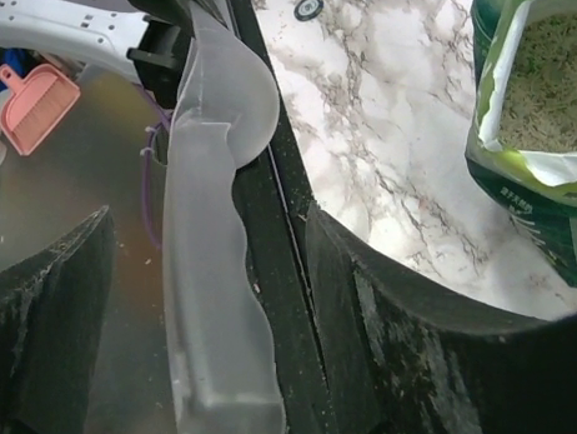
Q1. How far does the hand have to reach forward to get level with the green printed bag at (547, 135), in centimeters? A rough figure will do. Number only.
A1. 15

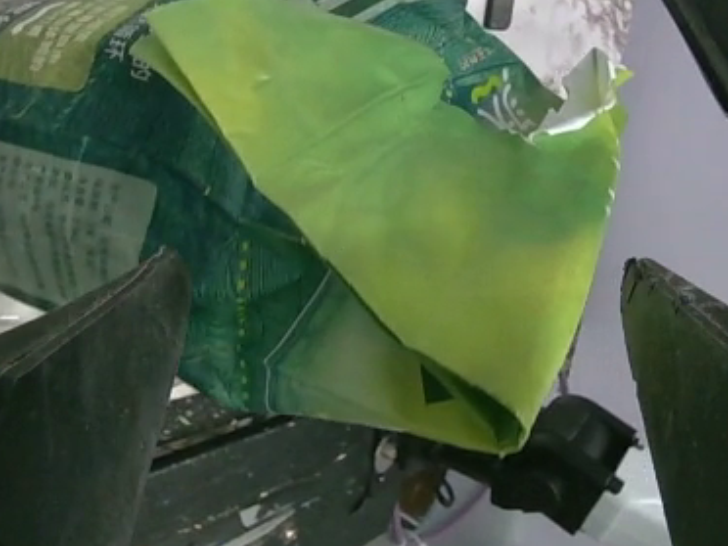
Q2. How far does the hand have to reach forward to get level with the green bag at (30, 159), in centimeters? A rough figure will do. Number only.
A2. 5

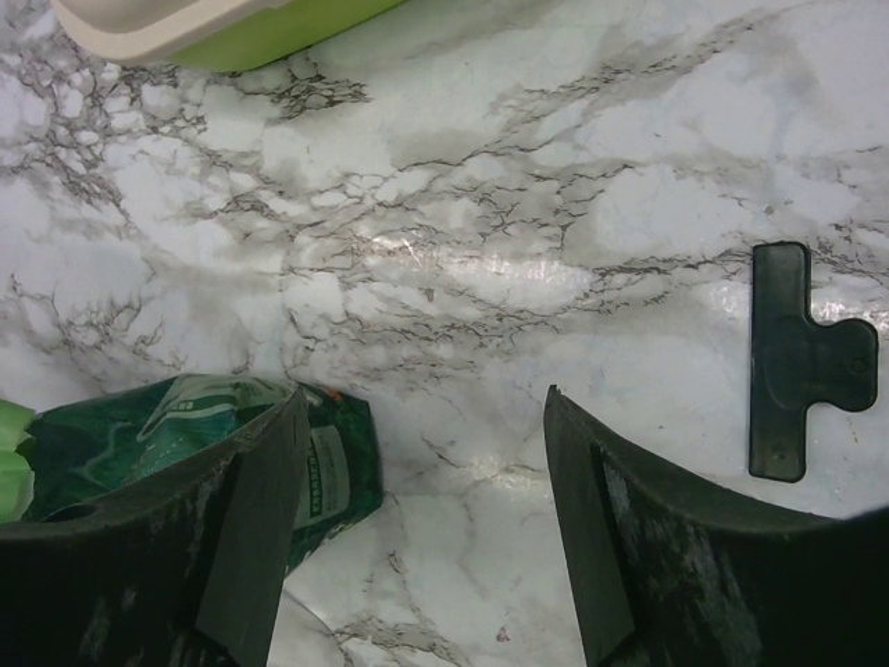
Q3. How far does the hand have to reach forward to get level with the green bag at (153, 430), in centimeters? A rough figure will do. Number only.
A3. 5

